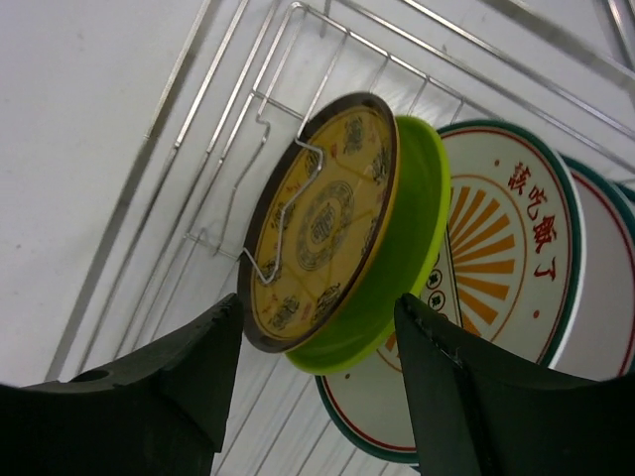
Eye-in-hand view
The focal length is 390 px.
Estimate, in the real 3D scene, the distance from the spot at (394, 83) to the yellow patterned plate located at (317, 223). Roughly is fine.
0.13 m
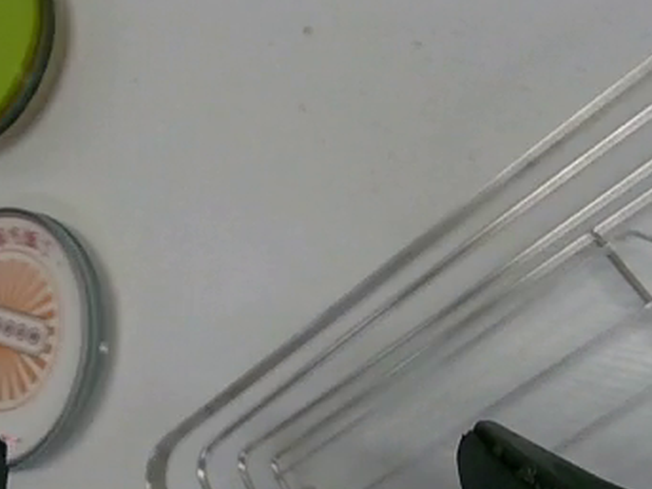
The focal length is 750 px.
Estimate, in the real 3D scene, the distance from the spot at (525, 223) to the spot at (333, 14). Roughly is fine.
0.17 m
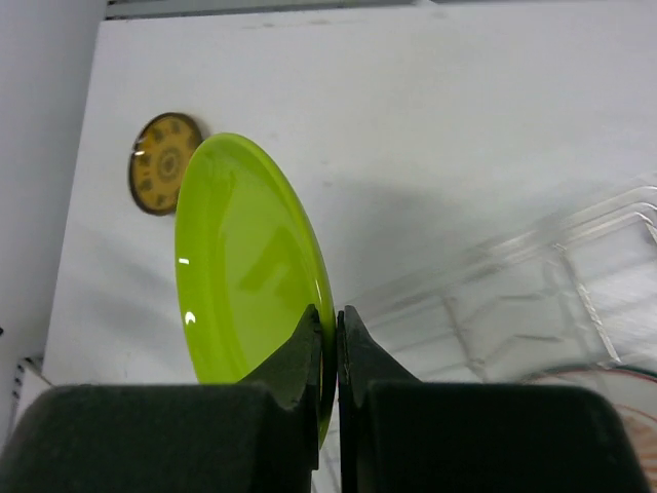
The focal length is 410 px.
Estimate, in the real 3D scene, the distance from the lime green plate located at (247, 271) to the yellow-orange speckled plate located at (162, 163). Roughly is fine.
0.46 m
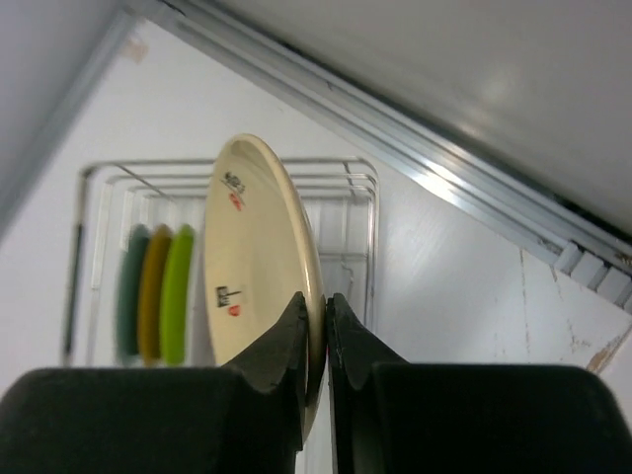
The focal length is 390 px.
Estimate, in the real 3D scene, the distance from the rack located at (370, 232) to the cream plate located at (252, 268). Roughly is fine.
0.25 m
